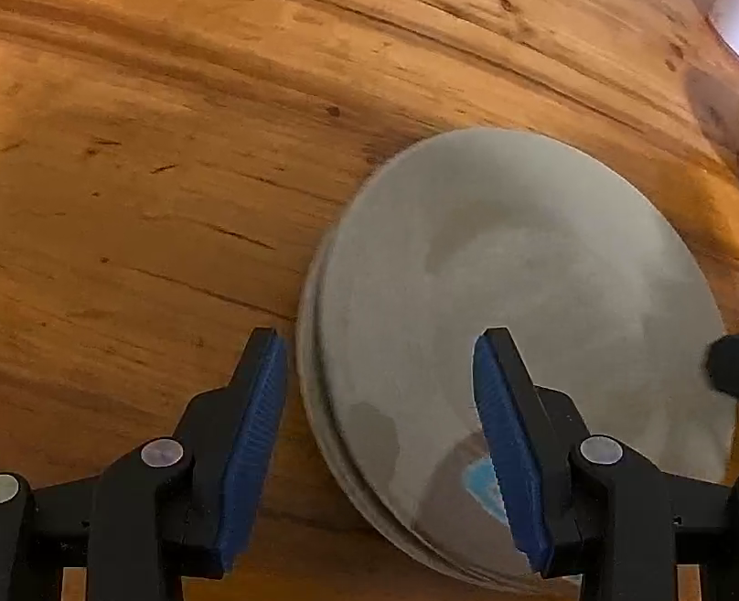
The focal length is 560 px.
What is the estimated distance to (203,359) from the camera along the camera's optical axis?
0.512 feet

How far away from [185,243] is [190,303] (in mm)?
20

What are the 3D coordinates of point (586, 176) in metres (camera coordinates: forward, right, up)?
(0.184, 0.077, 0.042)

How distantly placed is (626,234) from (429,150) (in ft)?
0.26

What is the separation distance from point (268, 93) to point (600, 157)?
0.527ft

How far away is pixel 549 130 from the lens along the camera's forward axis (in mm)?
246

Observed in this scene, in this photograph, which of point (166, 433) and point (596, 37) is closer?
point (166, 433)

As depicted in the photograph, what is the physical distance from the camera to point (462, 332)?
15.4 cm

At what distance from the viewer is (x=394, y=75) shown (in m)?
0.23

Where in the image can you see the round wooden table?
(161, 65)

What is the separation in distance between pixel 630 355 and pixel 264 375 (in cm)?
12.6

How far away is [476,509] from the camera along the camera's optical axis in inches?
5.13

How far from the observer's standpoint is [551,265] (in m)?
0.18

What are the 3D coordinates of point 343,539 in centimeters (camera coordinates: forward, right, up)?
(14.8, -0.7, -6.8)

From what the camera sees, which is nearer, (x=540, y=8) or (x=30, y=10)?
(x=30, y=10)

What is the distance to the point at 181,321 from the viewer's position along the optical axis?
0.517 feet

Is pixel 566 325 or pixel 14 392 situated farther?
pixel 566 325

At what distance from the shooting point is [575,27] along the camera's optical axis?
11.84 inches
